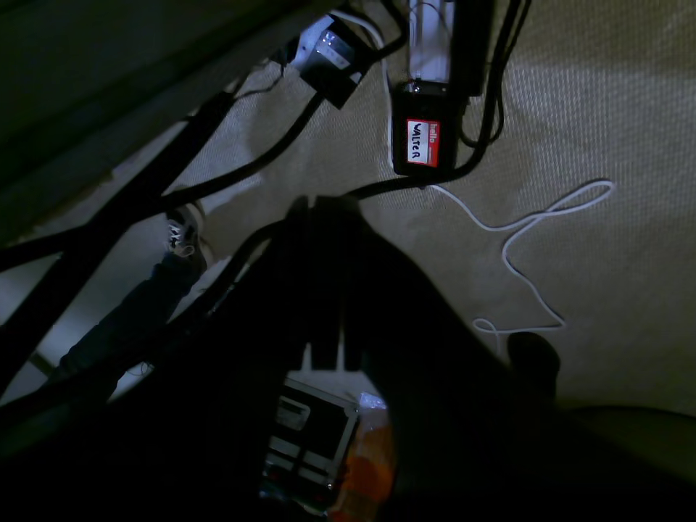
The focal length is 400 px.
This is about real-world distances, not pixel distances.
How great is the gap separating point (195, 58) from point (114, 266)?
5.266 feet

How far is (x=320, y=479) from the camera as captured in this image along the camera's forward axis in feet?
4.899

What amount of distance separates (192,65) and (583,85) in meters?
0.622

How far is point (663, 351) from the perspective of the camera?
0.871 meters

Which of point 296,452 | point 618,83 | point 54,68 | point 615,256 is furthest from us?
point 296,452

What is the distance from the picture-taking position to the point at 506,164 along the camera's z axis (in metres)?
0.702

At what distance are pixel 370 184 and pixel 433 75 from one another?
28.6 centimetres

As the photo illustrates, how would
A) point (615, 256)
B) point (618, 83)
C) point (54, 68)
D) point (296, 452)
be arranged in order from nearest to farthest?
point (54, 68) → point (618, 83) → point (615, 256) → point (296, 452)

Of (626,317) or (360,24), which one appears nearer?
(360,24)

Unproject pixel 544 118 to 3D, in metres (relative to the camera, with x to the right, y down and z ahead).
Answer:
(0.304, -0.221, 0.628)

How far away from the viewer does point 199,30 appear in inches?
5.10

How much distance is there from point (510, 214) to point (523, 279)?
17.3 centimetres

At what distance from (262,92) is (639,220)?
0.711 meters

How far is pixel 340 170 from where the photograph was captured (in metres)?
0.833

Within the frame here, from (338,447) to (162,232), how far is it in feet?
3.429

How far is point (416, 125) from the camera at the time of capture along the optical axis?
0.615 meters

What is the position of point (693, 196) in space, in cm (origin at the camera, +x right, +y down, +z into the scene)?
(53.7, -10.0, 63.3)

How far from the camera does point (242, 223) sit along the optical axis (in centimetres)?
106.5

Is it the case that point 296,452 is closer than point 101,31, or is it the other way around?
point 101,31

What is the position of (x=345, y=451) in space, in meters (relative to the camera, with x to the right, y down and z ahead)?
(-0.011, 0.743, 1.547)

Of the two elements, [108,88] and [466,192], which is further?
[466,192]

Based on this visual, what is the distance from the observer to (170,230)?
1.116m

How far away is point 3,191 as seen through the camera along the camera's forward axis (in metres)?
0.091
